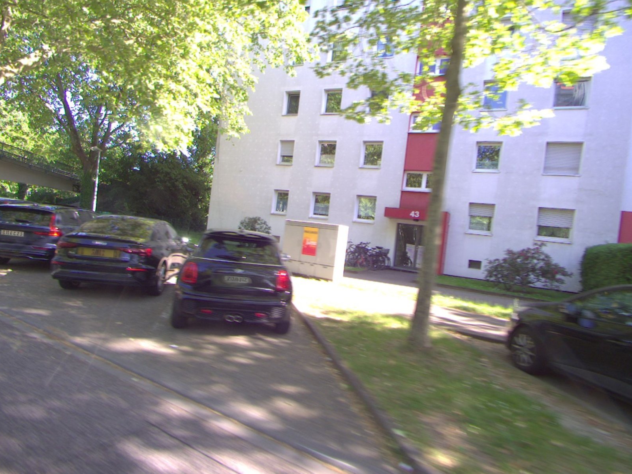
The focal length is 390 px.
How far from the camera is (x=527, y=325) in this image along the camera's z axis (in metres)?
5.53

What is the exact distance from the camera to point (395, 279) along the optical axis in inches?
587

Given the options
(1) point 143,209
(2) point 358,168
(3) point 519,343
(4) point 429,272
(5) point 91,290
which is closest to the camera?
(4) point 429,272

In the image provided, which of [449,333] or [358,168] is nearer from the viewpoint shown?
[449,333]

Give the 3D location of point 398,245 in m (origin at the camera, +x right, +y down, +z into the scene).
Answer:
(4.21, 0.40, 19.73)

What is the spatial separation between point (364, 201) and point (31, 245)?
15.0 m

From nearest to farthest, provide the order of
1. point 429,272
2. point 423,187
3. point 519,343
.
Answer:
point 429,272 < point 519,343 < point 423,187

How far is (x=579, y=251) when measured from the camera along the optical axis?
15908mm

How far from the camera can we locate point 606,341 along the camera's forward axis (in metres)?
4.18

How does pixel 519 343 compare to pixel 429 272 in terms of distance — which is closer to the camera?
pixel 429 272

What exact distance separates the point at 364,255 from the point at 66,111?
2697 centimetres

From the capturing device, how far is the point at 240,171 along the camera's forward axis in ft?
78.1

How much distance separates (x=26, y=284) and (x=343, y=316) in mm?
5932

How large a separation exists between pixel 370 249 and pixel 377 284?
7.48 meters

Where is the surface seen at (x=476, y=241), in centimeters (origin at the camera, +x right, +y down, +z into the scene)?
(738, 20, 1767)

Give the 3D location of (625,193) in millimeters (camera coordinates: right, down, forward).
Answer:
(12551, -1682, 15463)

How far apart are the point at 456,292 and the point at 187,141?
9928mm

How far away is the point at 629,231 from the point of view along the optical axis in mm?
15346

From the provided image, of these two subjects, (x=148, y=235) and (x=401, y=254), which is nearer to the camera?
(x=148, y=235)

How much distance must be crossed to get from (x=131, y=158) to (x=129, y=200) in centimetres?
366

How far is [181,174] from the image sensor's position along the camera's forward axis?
34810mm

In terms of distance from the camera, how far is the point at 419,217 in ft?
59.0

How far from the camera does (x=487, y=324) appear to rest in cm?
785
